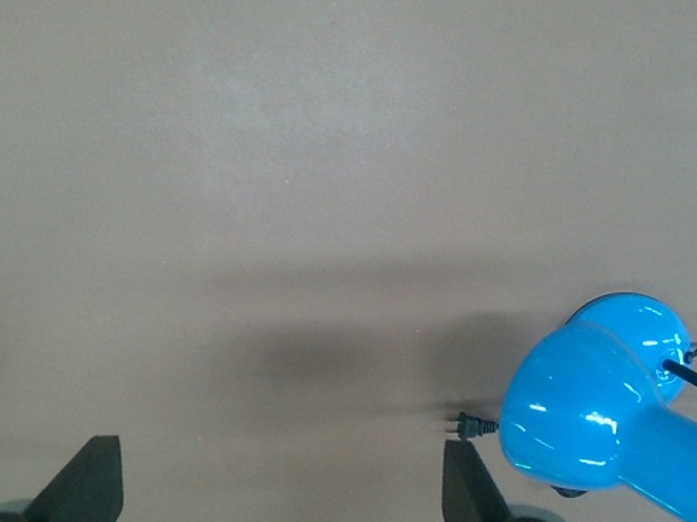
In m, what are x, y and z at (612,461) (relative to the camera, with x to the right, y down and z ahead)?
(0.157, 0.120, 0.334)

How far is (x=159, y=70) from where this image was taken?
1.704ft

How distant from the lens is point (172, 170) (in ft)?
1.756

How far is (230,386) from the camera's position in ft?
1.881

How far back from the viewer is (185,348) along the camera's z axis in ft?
1.852

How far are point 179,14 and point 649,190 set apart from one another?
497mm

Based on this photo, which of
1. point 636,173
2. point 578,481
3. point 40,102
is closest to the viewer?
point 578,481

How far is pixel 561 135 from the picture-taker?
0.551m

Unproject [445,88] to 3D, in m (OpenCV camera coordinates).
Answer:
(0.094, -0.168, 0.537)

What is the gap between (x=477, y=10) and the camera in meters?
0.527

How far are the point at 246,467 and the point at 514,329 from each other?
321 millimetres

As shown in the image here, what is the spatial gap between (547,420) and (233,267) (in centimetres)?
33.0

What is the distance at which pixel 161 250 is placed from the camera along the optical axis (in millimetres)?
547

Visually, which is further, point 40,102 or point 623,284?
point 623,284

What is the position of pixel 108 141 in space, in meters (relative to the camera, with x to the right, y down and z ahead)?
(-0.236, -0.118, 0.527)

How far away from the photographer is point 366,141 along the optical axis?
1.777 ft

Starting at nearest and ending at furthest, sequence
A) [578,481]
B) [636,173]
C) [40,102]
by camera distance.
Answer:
[578,481], [40,102], [636,173]

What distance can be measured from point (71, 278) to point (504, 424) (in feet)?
1.424

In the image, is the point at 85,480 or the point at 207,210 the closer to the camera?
the point at 85,480

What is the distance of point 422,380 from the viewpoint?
584 millimetres

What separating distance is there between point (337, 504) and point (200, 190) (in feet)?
1.203

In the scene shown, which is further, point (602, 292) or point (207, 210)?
point (602, 292)

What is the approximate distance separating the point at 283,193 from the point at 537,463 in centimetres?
32.9
